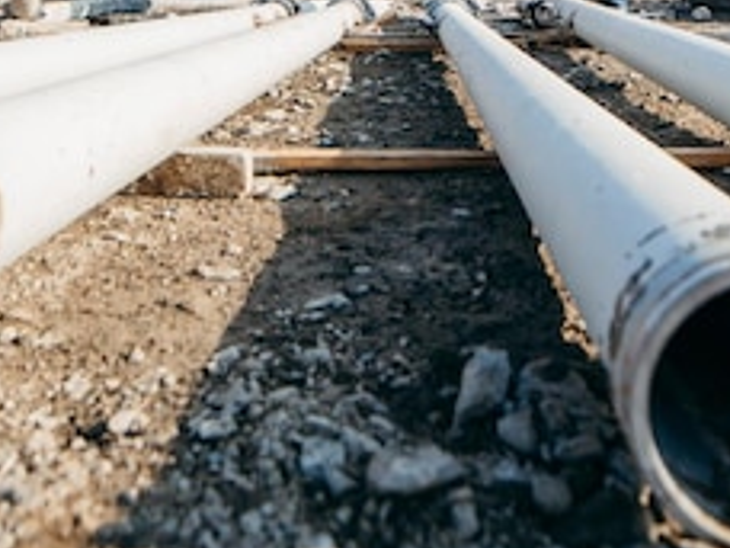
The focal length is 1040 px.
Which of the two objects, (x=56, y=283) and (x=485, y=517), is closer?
(x=485, y=517)

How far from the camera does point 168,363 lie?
66.6 inches

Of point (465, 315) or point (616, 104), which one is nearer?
point (465, 315)

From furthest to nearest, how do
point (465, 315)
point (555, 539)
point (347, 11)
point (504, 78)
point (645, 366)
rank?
point (347, 11), point (504, 78), point (465, 315), point (555, 539), point (645, 366)

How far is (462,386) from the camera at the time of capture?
1.53 metres

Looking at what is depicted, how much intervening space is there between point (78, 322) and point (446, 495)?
86 cm

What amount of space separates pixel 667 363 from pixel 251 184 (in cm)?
162

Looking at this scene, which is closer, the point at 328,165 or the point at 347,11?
the point at 328,165

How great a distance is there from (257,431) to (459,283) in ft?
2.22

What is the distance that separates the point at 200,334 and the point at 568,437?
71cm

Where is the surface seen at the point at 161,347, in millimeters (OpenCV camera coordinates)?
(-342, 123, 1756)

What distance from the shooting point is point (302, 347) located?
175 centimetres

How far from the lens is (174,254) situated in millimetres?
2238

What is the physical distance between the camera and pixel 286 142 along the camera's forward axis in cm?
343

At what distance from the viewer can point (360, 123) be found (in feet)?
12.3

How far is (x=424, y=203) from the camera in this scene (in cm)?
261

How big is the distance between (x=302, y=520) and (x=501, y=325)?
65 centimetres

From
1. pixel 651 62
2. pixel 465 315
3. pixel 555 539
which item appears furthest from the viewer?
pixel 651 62

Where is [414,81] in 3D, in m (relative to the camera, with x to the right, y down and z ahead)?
(0.23, -0.88, 4.74)

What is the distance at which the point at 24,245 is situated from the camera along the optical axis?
1359mm

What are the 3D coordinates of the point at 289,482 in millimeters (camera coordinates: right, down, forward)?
(-96, 264, 1339)

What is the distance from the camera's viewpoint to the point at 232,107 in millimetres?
2715

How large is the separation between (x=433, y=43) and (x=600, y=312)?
4357 millimetres
